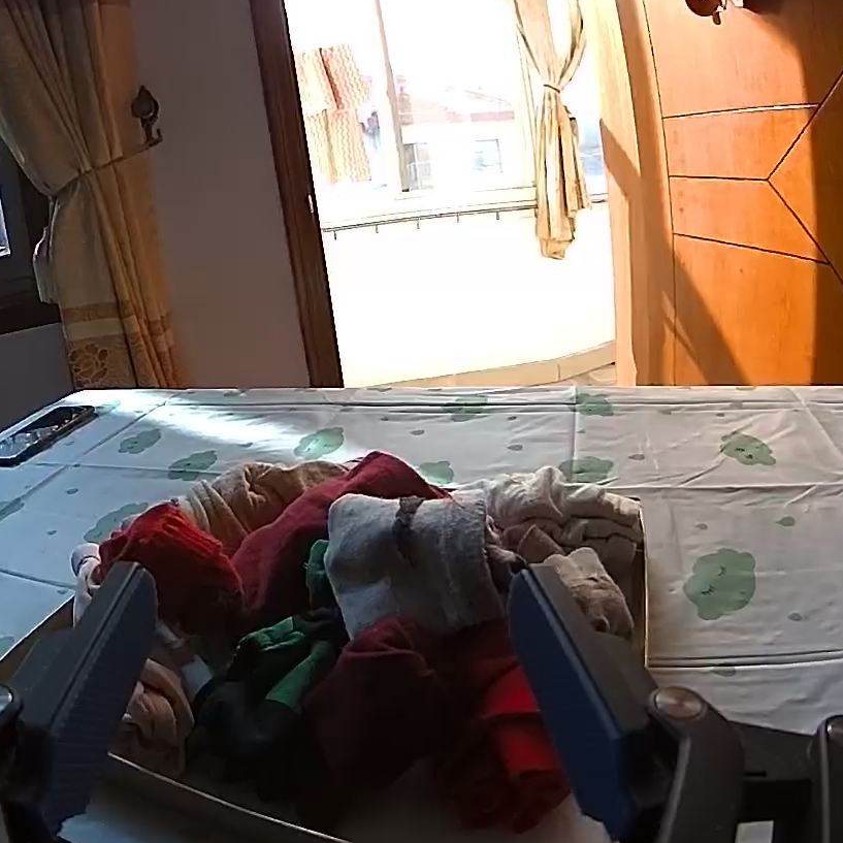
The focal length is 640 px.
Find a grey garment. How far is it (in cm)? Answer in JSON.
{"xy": [416, 560], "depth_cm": 24.9}
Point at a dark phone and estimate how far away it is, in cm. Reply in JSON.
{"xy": [38, 434], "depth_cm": 72.7}
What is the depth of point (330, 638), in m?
0.27
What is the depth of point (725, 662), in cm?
25.1
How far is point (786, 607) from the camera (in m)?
0.27
